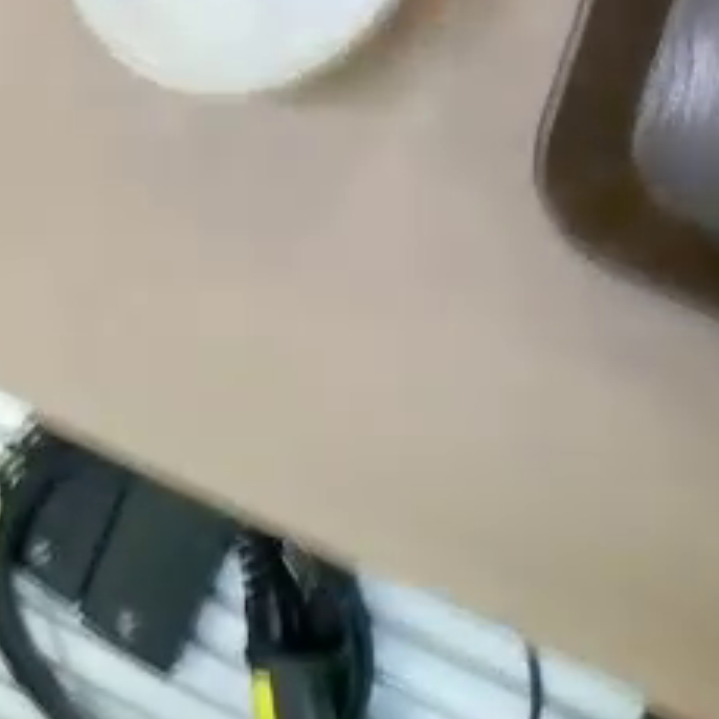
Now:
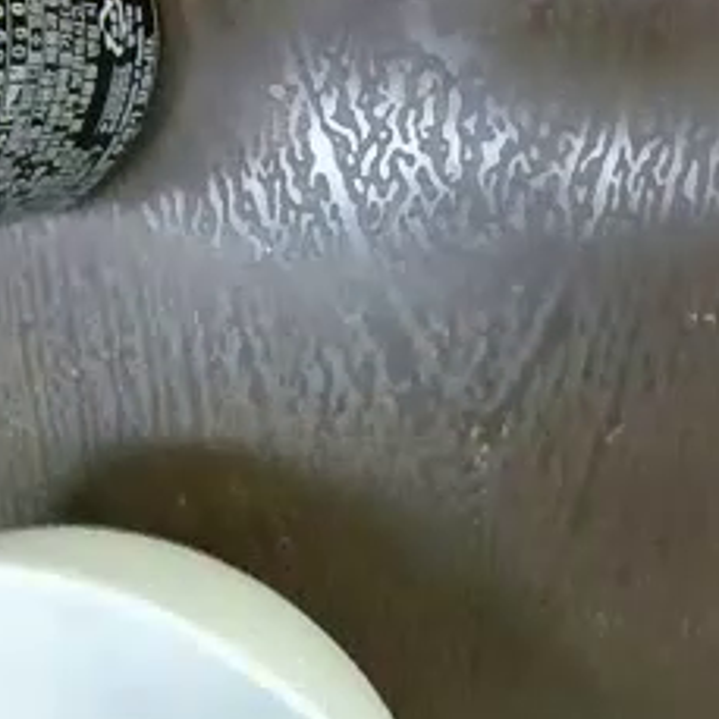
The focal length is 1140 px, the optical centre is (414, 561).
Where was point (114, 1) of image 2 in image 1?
out of view
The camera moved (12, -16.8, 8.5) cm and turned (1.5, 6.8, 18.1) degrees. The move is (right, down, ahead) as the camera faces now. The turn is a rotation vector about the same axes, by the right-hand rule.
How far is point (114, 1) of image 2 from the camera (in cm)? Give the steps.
Same point in image 1: out of view, so can't triangulate
Depth ≈ 13.1 cm
